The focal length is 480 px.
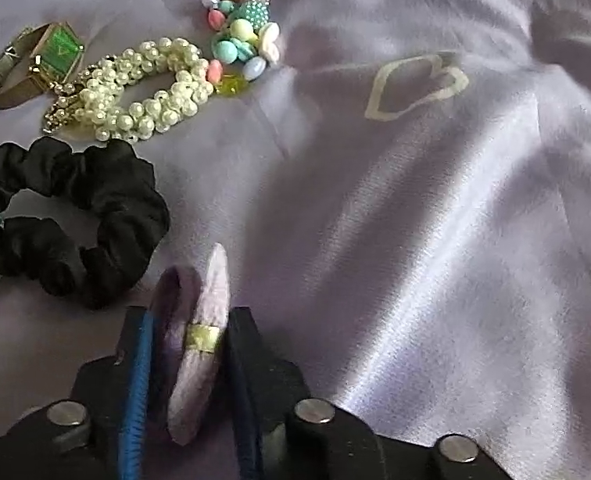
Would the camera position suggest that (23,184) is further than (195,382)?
Yes

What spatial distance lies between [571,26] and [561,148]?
0.261 feet

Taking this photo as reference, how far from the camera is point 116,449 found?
7.0cm

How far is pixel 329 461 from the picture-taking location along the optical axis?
0.073 meters

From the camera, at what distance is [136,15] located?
0.219 meters

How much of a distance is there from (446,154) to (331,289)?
0.048 meters

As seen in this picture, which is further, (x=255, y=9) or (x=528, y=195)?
(x=255, y=9)

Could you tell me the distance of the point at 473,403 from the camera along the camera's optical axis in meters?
0.108

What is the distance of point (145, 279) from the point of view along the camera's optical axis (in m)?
0.140

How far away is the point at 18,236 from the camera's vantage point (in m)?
0.136

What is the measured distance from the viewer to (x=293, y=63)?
185 millimetres

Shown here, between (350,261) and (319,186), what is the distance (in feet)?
0.103

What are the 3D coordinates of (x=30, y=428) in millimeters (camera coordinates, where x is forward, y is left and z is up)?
(68, 43, -33)

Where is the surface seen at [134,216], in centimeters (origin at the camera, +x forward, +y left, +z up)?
(14.0, 4.9, 0.7)

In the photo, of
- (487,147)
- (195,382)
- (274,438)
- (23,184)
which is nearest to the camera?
(274,438)

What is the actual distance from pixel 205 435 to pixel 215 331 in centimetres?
2.5

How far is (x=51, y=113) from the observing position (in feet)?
0.661

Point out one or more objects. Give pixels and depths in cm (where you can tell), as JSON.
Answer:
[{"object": "purple flowered bedspread", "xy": [448, 209], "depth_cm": 12.2}, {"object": "green-faced watch", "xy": [34, 64], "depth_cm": 19.8}, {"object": "black scrunchie", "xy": [57, 213]}, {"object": "lilac hair tie", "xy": [202, 349]}, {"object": "pearl bracelet", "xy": [135, 99]}]
